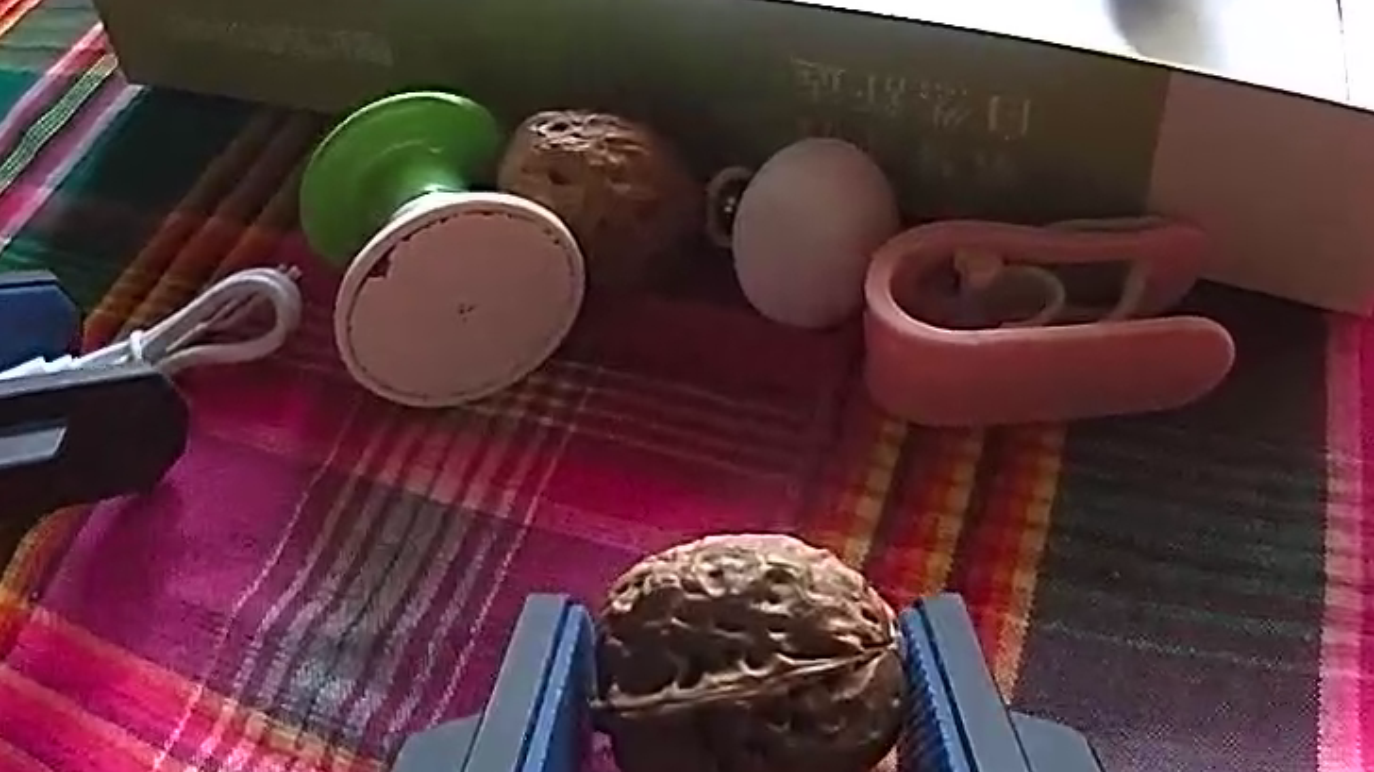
Input: Suppose you trimmed away the left half of the picture. Would most of the pink clip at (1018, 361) remain?
Output: Yes
Input: Because of the pink clip, which side of the frame is the risky lane, right or left?
Output: Right
